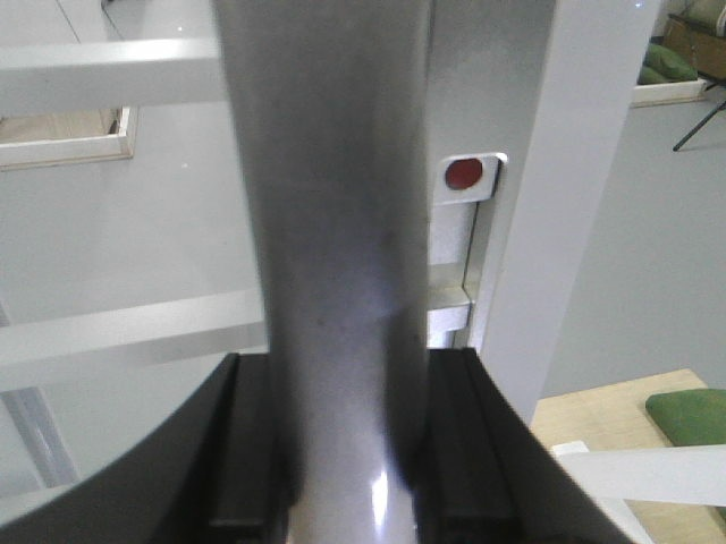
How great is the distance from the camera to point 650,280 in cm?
164.7

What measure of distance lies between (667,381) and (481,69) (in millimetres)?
1318

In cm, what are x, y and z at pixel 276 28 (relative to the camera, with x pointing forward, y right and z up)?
(6.3, -0.8, 2.5)

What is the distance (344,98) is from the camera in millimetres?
68

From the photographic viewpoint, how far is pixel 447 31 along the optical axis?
23.6cm

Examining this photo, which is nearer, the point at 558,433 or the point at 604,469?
the point at 604,469

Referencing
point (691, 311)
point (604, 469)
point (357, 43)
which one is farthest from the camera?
point (691, 311)

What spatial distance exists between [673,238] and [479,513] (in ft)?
6.67

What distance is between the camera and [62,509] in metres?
0.07

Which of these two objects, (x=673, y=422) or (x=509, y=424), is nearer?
(x=509, y=424)

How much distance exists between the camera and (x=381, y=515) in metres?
0.10

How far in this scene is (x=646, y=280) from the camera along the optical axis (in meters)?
1.65

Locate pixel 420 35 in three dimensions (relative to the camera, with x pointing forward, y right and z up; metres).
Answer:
(0.068, 0.008, 0.026)

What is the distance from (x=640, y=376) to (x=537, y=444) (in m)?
1.45

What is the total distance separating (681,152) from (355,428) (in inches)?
105.35

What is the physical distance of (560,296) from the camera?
0.867 feet

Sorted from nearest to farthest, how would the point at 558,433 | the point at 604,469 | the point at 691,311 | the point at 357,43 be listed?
the point at 357,43 → the point at 604,469 → the point at 558,433 → the point at 691,311

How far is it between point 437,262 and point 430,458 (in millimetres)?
184

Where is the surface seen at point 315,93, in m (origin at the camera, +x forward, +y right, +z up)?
(0.067, -0.004, 0.019)

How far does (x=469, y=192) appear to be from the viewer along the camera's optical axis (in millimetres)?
235

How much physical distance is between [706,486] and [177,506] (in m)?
0.89

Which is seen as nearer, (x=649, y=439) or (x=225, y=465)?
(x=225, y=465)

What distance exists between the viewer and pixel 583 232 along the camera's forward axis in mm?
247
